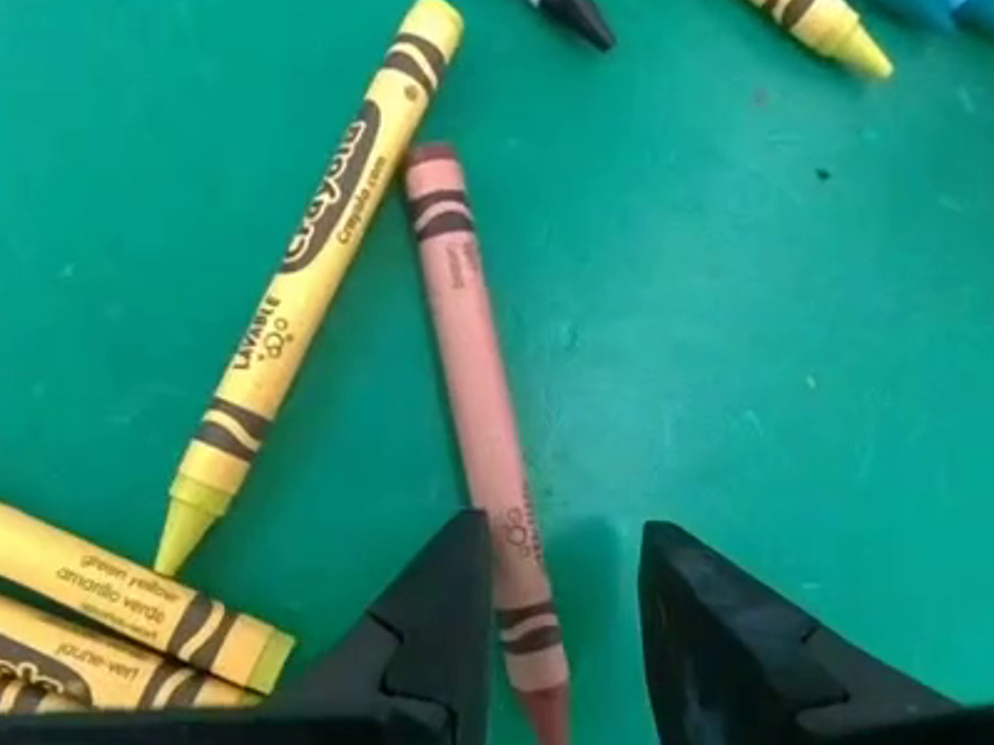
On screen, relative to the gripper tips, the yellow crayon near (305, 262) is higher.
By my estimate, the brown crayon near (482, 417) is 4.6 inches from the camera.
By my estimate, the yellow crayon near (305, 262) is 4.4 inches from the camera.
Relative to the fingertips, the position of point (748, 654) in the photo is lower.
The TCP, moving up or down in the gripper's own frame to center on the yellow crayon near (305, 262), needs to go 1.4 inches up.
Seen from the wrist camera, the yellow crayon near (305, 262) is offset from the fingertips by 1.4 inches left.
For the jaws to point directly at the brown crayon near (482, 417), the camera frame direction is up.
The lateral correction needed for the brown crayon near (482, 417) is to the left.
